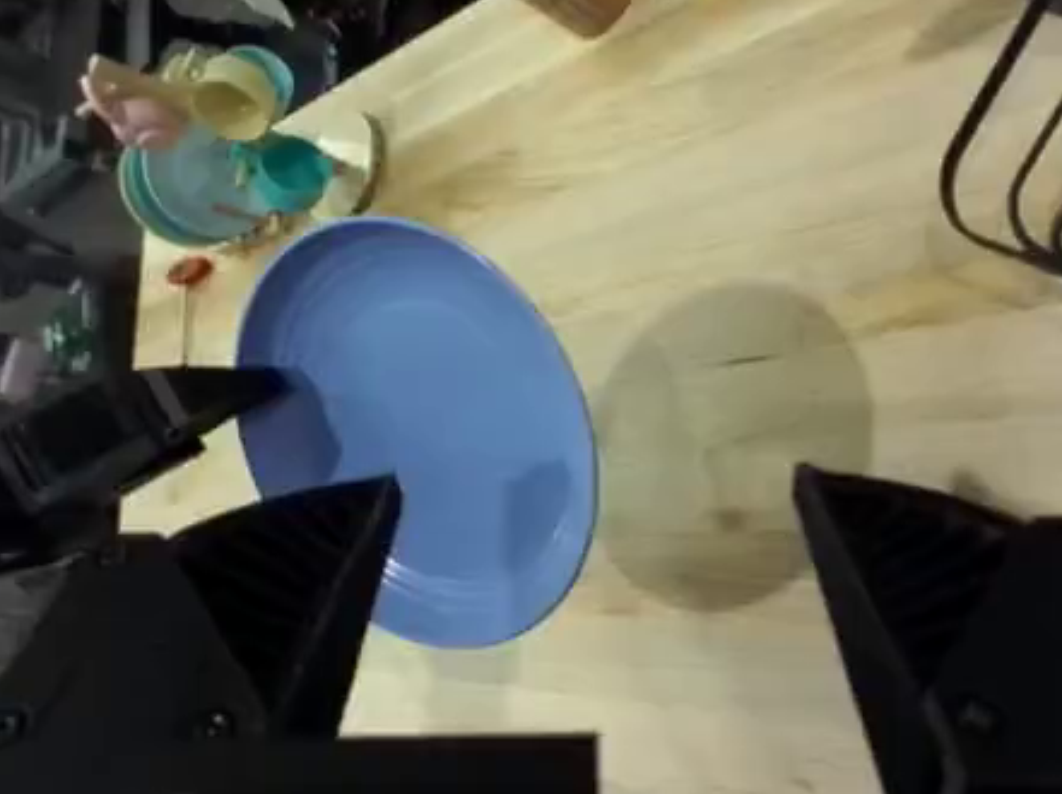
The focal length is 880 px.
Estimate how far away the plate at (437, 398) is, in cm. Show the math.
Actual size ≈ 16.9 cm
Opposite edges: (276, 261), (564, 591)
Size in the image = √((564 - 276)² + (591 - 261)²) = 438 px
Depth = focal length × actual size / size in the image = 880 × 16.9 / 438 = 34.0 cm
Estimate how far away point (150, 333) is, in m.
0.99
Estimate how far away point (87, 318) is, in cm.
207.5
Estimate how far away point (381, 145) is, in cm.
73.3
